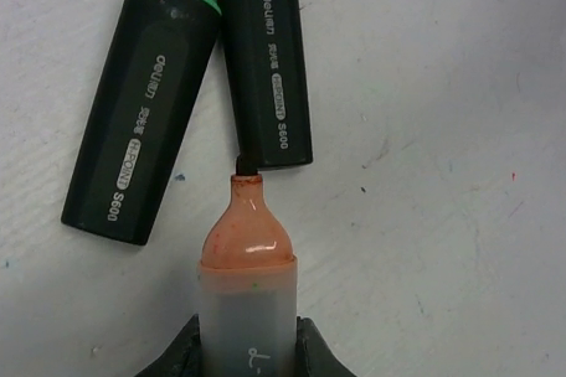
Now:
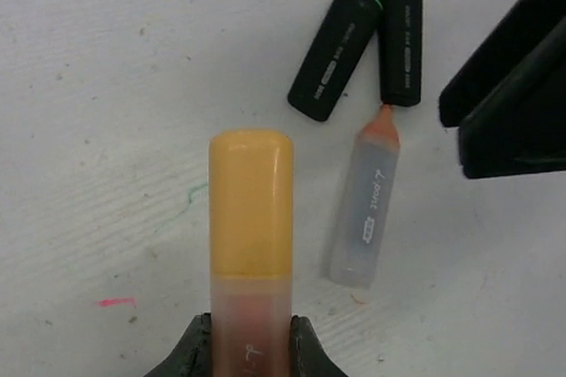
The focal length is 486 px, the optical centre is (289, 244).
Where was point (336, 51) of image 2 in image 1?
[139, 116]
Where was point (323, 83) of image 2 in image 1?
[122, 188]
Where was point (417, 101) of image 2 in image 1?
[308, 161]
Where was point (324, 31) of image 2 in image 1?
[110, 81]
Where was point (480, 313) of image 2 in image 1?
out of view
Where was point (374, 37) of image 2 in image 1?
[219, 56]
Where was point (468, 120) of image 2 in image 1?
moved
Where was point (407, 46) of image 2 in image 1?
[276, 71]
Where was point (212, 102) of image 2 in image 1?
out of view
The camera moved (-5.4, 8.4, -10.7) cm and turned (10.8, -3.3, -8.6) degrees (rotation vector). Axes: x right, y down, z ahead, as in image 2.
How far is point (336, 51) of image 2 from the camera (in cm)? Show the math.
In image 1: (139, 116)
Lens distortion: small
Corrected for the turn = (139, 116) rotated by (-10.8, 3.3, 8.6) degrees = (187, 194)
Parallax in x = 187 - 336 = -149 px
Pixels from centre = 187 - 289 = -102 px
Depth = (focal length × move right - pixels from centre × move ahead) / parallax = (486 × (-5.4) - (-102) × (-10.7)) / (-149) = (-2624.4 - 1091.4) / (-149) = -3715.8 / (-149) = 24.9 cm
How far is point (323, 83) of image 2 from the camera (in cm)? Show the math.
In image 1: (122, 188)
Lens distortion: small
Corrected for the turn = (122, 188) rotated by (-10.8, 3.3, 8.6) degrees = (157, 258)
Parallax in y = 258 - 83 = 175 px
Pixels from centre = 258 - 244 = 14 px
Depth = (focal length × move down - pixels from centre × move ahead) / parallax = (486 × 8.4 - 14 × (-10.7)) / 175 = (4082.4 - (-149.8)) / 175 = 4232.2 / 175 = 24.2 cm
